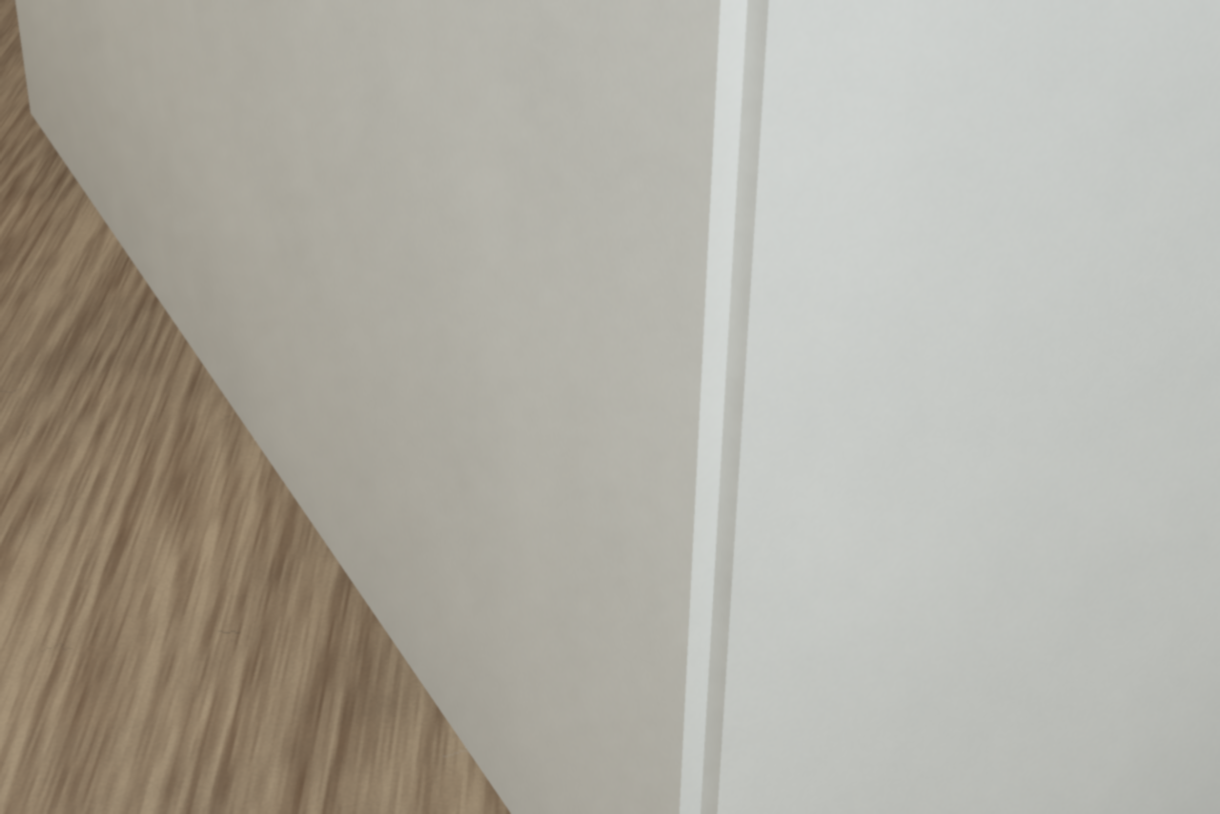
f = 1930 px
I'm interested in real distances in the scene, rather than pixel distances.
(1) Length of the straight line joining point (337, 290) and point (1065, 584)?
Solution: 15.2 cm.
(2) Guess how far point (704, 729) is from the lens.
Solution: 26.9 cm.
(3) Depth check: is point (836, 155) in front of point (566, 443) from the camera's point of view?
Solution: Yes.
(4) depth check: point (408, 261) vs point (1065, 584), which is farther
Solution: Point (408, 261).
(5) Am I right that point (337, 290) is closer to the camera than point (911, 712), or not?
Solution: No.
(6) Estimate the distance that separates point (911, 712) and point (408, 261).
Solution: 11.4 cm.
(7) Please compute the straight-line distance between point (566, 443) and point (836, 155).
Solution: 7.3 cm.
